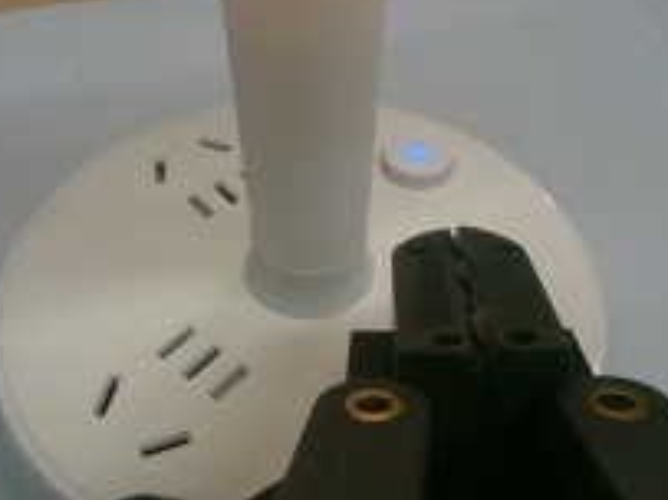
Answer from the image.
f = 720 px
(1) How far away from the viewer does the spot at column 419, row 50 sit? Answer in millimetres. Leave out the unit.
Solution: 244
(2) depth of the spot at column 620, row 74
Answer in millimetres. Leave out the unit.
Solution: 239
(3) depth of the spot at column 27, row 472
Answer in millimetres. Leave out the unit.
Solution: 112
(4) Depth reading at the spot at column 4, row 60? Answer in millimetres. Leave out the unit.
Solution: 233
